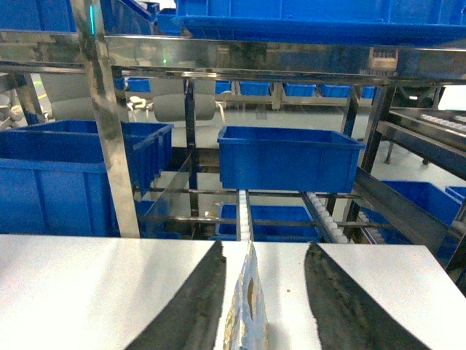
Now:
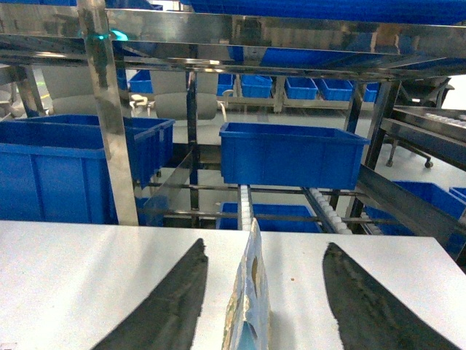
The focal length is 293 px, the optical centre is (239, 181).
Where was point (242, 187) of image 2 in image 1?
[241, 192]
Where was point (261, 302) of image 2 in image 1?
[256, 321]
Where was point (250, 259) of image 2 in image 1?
[246, 283]
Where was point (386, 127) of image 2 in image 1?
[382, 130]
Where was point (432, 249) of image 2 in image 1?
[424, 258]
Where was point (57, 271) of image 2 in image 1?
[63, 286]
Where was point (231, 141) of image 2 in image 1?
[229, 147]
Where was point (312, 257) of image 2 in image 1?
hidden
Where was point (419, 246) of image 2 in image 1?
[411, 255]
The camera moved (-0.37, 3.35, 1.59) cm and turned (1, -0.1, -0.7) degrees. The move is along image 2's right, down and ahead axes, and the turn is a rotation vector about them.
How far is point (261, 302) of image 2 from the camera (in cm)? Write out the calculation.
In image 1: (256, 321)
Lens distortion: small
Without the rotation = (256, 321) rotated by (-1, 0.1, 0.7) degrees = (255, 328)
Shift in y = 328 − 302 = 26 px
Pixels from centre = 328 − 181 = 147 px
Depth = (focal length × move down − pixels from centre × move ahead) ÷ shift = (293 × 3.35 − 147 × 1.59) ÷ 26 = (981.55 − 233.73) ÷ 26 = 747.82 ÷ 26 = 28.8 cm
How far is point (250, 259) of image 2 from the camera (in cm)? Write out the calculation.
In image 1: (246, 283)
Lens distortion: small
Without the rotation = (246, 283) rotated by (-1, 0.1, 0.7) degrees = (245, 289)
Shift in y = 289 − 259 = 30 px
Pixels from centre = 289 − 181 = 108 px
Depth = (focal length × move down − pixels from centre × move ahead) ÷ shift = (293 × 3.35 − 108 × 1.59) ÷ 30 = (981.55 − 171.72) ÷ 30 = 809.83 ÷ 30 = 27.0 cm
